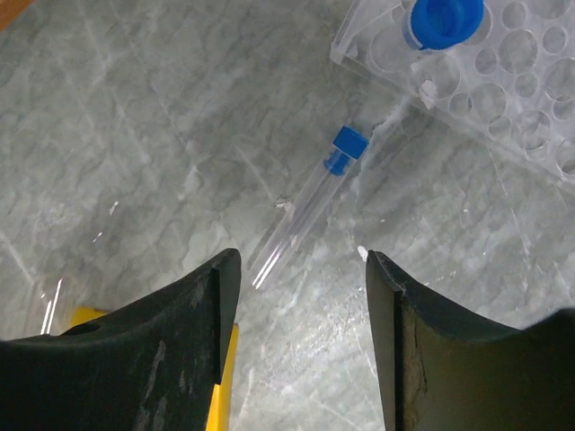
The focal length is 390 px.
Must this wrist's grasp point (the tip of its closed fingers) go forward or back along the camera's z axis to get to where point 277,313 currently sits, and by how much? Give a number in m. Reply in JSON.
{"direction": "forward", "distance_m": 0.041}

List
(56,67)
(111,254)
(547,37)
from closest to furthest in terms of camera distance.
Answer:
(547,37) → (56,67) → (111,254)

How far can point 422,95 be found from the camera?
0.520 ft

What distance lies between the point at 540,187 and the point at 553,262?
1.50 inches

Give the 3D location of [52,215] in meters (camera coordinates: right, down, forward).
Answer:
(-0.107, 0.000, 0.186)

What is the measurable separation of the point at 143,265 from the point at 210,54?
10.1cm

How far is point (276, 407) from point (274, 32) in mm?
181

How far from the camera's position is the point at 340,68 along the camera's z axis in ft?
0.52

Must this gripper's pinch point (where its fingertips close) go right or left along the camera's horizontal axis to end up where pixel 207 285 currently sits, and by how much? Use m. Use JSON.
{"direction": "left", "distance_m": 0.028}

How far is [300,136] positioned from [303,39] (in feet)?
0.13

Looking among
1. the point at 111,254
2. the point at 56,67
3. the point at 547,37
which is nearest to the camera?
the point at 547,37

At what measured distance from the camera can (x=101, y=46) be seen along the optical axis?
0.17m

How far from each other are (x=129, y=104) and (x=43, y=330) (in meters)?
0.12

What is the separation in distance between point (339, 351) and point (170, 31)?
0.16 metres

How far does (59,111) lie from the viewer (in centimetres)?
17.3

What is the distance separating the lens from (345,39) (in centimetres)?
15.6

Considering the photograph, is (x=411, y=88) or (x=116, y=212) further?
(x=116, y=212)

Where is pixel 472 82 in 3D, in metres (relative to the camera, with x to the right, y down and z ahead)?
(0.077, -0.055, 0.155)

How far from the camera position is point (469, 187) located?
167 millimetres

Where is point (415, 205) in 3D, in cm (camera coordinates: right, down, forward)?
(5.8, -0.5, 17.1)

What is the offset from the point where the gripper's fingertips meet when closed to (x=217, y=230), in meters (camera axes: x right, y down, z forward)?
(-0.038, -0.011, 0.032)

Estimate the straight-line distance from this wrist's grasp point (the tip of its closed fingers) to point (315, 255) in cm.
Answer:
3.3

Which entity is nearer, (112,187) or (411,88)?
(411,88)

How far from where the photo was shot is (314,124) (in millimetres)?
166

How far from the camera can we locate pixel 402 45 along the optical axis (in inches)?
6.07

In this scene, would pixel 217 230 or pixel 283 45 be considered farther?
pixel 217 230

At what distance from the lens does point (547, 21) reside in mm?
147
